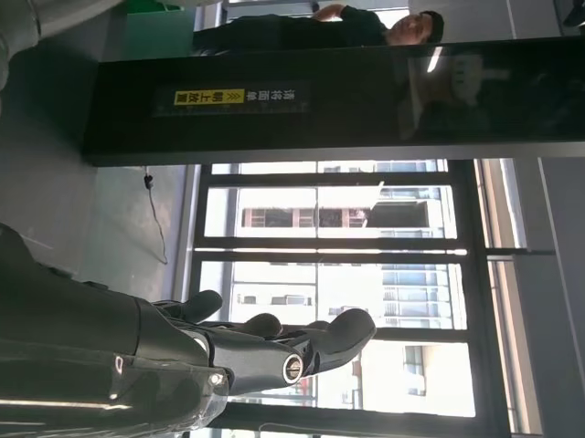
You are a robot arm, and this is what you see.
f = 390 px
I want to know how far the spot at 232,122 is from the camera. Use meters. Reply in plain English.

The range from the camera to the spot at 232,122 is 0.490 meters.

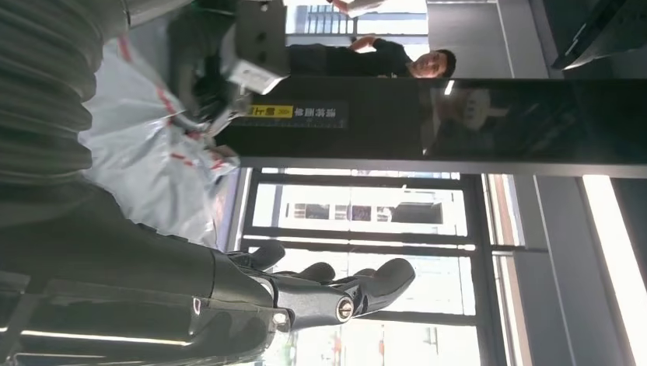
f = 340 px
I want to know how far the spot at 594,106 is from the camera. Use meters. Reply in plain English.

The range from the camera to the spot at 594,106 is 0.468 meters.

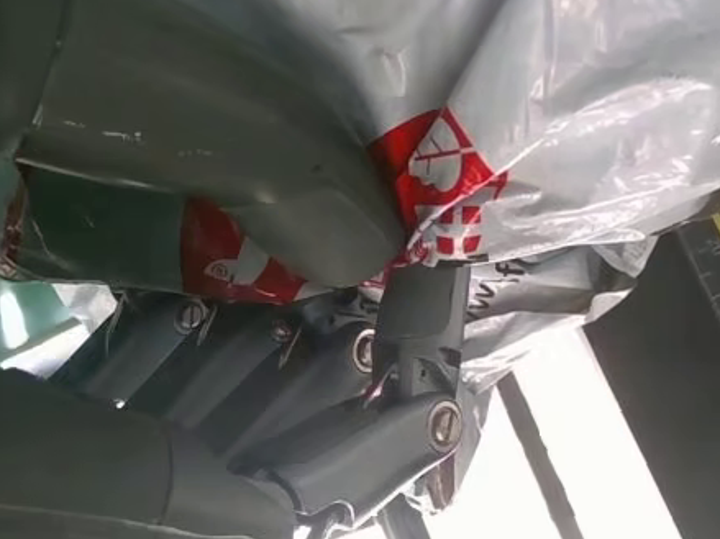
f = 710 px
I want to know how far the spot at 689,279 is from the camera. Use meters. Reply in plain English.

The range from the camera to the spot at 689,279 is 0.282 meters.

